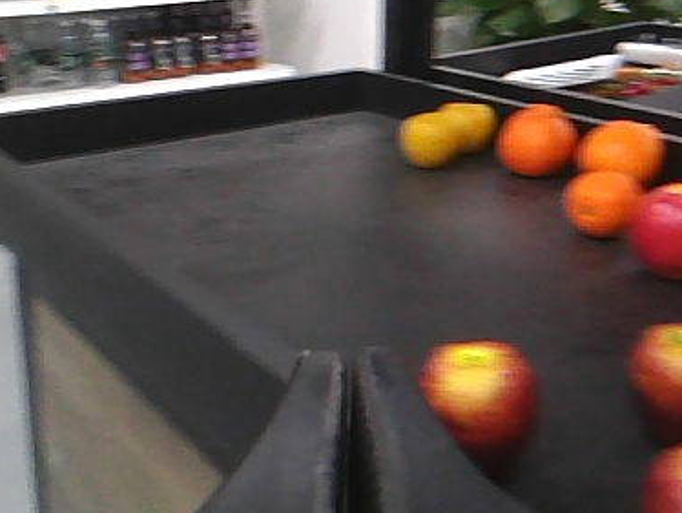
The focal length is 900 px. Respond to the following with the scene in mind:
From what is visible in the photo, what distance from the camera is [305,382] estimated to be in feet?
0.356

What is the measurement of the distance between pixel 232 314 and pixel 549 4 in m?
2.382

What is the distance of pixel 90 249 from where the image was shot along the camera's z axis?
2.653 ft

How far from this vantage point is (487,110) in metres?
1.312

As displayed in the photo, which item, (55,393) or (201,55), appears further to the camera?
(201,55)

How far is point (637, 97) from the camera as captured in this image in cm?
146.3

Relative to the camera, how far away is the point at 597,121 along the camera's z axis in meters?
1.209

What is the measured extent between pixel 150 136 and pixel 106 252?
622 millimetres

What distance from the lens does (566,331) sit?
2.584 feet

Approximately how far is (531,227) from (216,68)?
2.417 meters

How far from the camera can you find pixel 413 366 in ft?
2.406

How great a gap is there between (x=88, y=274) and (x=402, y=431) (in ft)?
2.518

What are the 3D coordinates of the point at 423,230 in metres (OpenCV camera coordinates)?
(0.093, -0.029, 1.020)

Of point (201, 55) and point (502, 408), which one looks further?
point (201, 55)

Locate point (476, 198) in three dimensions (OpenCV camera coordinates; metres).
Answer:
(0.170, -0.073, 1.130)

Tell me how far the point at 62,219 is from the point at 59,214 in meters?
0.011

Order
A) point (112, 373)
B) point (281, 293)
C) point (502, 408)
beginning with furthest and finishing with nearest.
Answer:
point (112, 373)
point (281, 293)
point (502, 408)

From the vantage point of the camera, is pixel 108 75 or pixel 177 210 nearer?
pixel 177 210

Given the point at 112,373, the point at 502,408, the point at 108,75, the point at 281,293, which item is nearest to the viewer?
the point at 502,408

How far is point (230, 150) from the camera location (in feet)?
4.365

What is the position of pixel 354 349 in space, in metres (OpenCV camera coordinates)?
(0.011, 0.078, 0.760)

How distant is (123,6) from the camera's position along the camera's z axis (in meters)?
2.933

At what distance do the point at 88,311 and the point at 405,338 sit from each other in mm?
301
